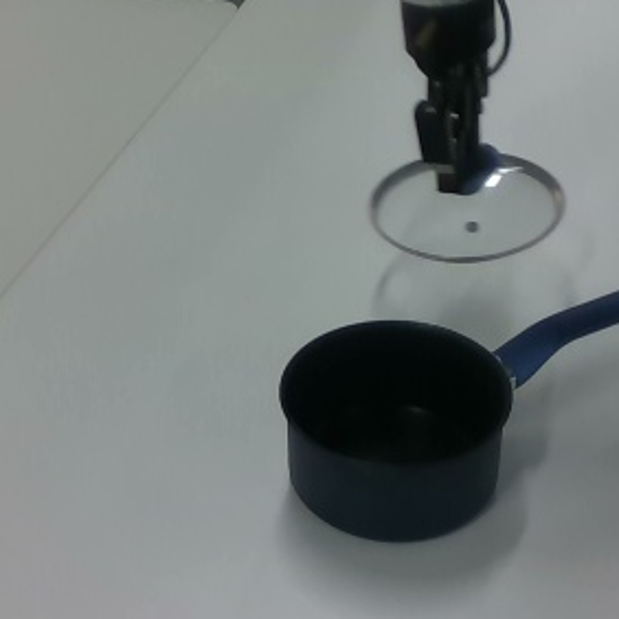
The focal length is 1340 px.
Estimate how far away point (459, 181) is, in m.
1.133
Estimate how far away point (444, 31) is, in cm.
104.9
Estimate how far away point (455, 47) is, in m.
1.056
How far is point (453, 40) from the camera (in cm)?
105.2
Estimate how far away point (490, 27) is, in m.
1.062
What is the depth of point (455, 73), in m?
1.077
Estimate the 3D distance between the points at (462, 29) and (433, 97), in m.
0.058
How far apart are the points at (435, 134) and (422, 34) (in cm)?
8.1
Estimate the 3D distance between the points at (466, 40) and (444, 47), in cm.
1.8
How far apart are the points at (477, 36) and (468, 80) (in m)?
0.045
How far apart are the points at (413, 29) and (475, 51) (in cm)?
5.2
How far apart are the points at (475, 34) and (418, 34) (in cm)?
4.4
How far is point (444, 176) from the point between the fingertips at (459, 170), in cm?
4.6
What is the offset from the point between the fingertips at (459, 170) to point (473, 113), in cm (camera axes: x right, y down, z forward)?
1.0, -4.9, -0.7
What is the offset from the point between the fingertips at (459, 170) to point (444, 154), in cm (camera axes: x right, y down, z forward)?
-2.6, -0.5, -7.2
